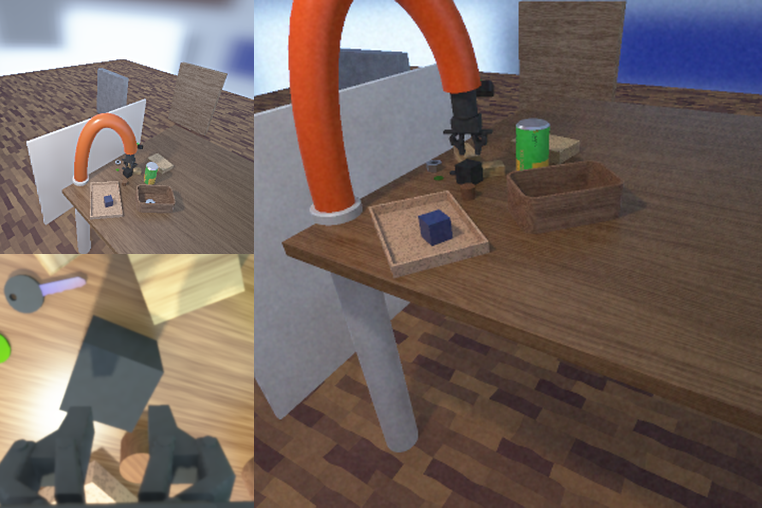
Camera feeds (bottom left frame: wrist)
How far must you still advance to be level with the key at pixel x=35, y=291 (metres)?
Looks like 0.060m.
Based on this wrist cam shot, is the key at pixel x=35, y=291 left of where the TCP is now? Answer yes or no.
yes
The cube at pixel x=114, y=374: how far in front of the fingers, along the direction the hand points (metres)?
About 0.022m, forward only.
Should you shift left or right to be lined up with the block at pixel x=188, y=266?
It's right for the block at pixel x=188, y=266.
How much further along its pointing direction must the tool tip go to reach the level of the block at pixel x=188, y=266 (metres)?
0.046m in the pointing direction.
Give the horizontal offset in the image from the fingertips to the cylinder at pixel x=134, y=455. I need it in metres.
About 0.004m to the right, I think.
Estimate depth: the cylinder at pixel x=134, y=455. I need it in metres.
Roughly 0.182m.
